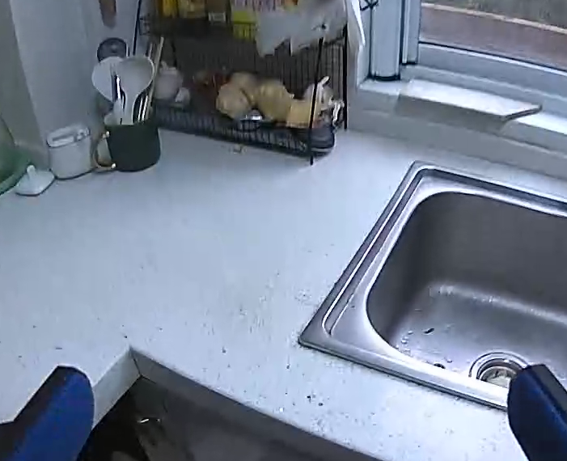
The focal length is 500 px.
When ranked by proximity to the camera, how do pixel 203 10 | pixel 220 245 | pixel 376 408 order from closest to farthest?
pixel 376 408
pixel 220 245
pixel 203 10

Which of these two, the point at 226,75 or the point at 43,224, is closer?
the point at 43,224

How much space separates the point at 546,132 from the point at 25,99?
845 millimetres

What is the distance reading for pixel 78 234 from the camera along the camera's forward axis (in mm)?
631

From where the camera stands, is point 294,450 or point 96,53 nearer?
point 294,450

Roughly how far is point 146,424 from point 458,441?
41.5 cm

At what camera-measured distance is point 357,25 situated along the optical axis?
0.665m

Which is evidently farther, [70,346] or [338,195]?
[338,195]

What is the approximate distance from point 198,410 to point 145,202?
0.320 meters

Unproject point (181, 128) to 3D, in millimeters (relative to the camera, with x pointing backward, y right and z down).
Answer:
(-849, -181, -181)

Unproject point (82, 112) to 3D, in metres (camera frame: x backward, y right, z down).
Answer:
(-0.814, -0.360, -0.209)

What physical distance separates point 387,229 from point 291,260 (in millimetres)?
134

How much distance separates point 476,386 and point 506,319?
361mm

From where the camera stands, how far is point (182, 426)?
0.548m

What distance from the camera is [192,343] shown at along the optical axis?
475 mm

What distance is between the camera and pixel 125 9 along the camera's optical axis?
786 millimetres

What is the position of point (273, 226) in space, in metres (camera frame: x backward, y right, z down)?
(-0.624, -0.012, -0.005)

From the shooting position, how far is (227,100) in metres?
0.746

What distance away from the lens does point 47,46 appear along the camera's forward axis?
70.4cm

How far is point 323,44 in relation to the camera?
0.704 metres

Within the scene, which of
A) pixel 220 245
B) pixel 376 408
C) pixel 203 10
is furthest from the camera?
pixel 203 10

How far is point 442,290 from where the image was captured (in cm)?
76.5

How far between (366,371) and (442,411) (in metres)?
0.080
